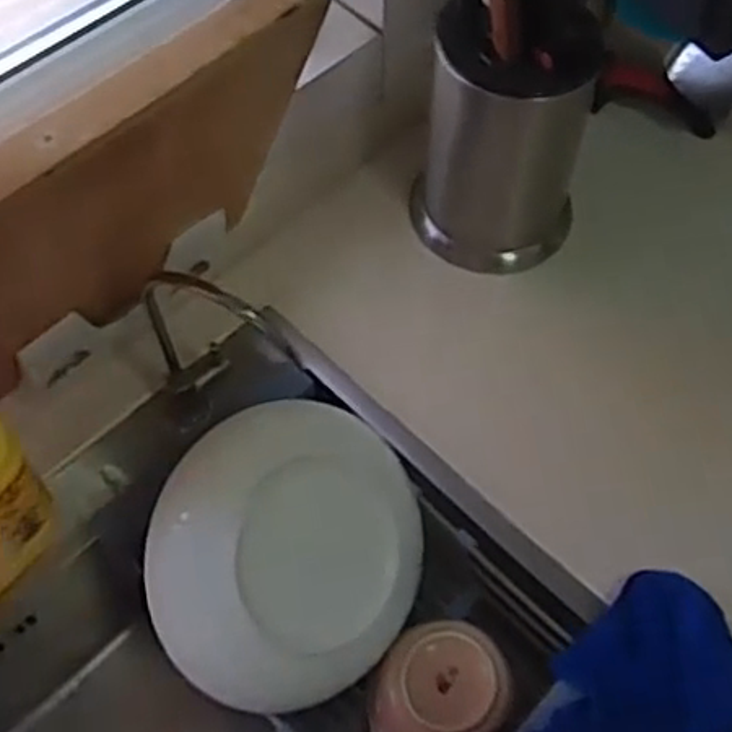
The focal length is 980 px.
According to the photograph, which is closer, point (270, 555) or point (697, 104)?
point (270, 555)

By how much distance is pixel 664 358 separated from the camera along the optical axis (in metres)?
1.11

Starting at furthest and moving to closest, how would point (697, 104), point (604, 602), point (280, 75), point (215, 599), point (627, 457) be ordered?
point (627, 457), point (697, 104), point (604, 602), point (215, 599), point (280, 75)

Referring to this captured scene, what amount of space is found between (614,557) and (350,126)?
585 millimetres

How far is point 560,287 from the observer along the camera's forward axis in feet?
3.67

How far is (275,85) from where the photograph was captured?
56.1cm

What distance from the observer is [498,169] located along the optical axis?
86.5 cm

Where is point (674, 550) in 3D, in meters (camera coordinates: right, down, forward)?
(0.355, 0.207, 1.137)

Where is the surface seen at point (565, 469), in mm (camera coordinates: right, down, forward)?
(238, 118, 1171)

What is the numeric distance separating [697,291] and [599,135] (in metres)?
0.21

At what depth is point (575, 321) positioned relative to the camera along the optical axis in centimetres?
112.5

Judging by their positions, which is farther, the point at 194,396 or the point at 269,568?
the point at 194,396

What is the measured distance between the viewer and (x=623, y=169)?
106.1cm

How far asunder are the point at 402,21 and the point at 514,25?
201mm

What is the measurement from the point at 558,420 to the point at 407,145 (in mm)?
385

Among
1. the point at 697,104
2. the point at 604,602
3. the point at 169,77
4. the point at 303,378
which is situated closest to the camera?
the point at 169,77

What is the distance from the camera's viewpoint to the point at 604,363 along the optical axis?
44.77 inches

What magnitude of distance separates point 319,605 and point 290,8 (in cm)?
42.5

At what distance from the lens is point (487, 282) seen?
1121mm

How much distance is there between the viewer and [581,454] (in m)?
1.16

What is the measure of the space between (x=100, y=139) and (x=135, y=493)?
0.46m

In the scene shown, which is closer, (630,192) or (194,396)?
(194,396)

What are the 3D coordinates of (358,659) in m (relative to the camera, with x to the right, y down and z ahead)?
(-0.003, 0.214, 0.759)
